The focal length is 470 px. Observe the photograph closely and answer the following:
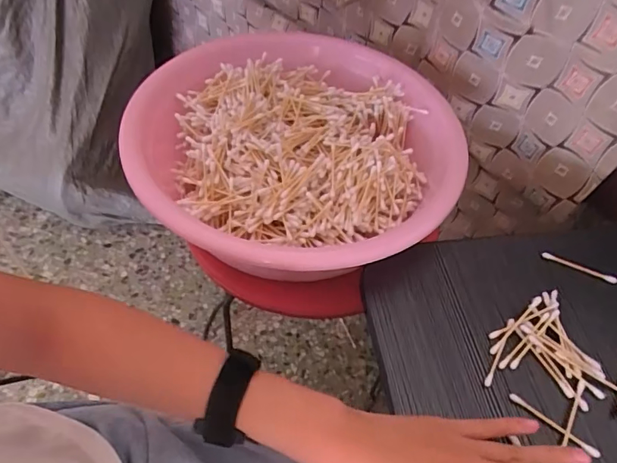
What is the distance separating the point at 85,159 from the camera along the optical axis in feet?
2.932

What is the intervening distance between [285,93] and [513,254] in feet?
0.948

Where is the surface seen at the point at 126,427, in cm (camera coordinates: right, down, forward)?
(-15.5, 16.7, 39.1)

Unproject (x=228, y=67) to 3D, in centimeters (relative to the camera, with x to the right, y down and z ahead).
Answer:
(-8.9, -18.2, 52.2)

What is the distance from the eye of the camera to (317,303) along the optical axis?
0.481 metres

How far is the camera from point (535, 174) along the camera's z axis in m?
0.617

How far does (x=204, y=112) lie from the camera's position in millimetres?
493

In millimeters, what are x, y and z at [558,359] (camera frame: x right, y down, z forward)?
(206, 105, 382)

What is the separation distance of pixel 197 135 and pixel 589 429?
0.437 meters

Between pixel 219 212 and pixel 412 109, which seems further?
pixel 412 109

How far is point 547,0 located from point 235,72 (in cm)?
33.1

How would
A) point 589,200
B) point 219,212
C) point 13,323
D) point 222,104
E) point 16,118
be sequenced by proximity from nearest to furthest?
point 13,323 < point 219,212 < point 222,104 < point 589,200 < point 16,118

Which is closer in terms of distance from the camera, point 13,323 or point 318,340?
point 13,323

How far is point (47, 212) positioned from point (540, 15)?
1.006 m

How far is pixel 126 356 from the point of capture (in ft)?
0.955

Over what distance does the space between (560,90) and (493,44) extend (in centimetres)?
9.7

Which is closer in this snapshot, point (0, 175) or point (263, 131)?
point (263, 131)

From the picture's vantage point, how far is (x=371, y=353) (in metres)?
0.925

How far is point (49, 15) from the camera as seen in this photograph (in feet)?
2.589

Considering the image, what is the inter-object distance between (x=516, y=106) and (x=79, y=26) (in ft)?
2.417

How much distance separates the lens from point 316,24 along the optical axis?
807mm

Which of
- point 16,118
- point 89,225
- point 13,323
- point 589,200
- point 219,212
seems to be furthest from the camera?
point 89,225

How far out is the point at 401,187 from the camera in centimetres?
47.5
